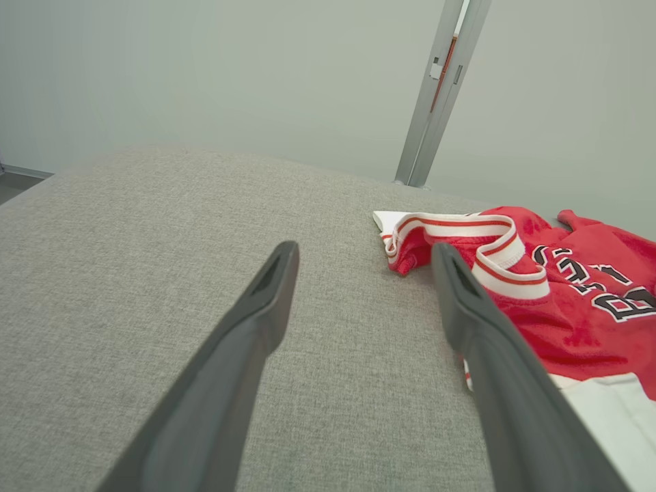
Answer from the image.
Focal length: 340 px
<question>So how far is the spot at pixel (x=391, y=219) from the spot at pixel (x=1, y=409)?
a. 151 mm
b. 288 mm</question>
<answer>b.</answer>
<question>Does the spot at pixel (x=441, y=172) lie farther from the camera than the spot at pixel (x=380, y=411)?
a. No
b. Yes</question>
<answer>b.</answer>
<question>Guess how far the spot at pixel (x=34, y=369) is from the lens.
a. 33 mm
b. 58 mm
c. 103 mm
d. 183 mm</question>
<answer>d.</answer>
